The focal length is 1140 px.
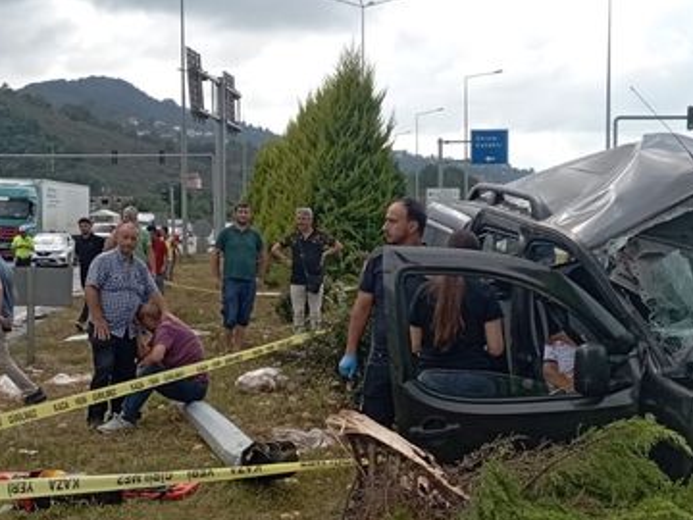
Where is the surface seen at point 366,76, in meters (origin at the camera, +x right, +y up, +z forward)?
(0.34, 3.11, 19.32)

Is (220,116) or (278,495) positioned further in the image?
(220,116)

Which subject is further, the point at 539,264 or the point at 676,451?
the point at 539,264

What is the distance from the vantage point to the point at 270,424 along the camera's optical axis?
30.1 ft

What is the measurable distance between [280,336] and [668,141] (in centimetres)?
920

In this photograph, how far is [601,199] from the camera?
5.90 m

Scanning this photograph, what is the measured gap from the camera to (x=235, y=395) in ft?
34.4

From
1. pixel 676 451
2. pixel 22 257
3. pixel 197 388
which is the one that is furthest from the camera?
pixel 22 257

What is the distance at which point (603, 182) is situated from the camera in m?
6.28

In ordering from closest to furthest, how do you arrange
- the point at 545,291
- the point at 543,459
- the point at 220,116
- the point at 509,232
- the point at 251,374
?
the point at 543,459 → the point at 545,291 → the point at 509,232 → the point at 251,374 → the point at 220,116

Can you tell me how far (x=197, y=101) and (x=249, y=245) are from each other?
1306cm

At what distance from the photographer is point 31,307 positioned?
13.1m

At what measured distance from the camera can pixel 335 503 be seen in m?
6.46

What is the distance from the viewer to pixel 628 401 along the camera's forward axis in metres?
4.67

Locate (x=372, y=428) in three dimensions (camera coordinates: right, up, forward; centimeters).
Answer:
(8, -51, 341)

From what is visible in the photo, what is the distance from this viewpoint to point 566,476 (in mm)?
3107

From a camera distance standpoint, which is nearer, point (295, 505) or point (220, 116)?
point (295, 505)

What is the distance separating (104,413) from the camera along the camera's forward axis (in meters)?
9.24

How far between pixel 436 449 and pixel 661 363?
3.39 ft

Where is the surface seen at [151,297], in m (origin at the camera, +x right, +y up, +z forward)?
(-1.57, -0.30, 9.16)

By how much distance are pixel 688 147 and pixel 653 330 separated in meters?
1.61

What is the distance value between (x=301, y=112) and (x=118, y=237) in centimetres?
1223

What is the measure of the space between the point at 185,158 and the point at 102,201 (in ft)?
139
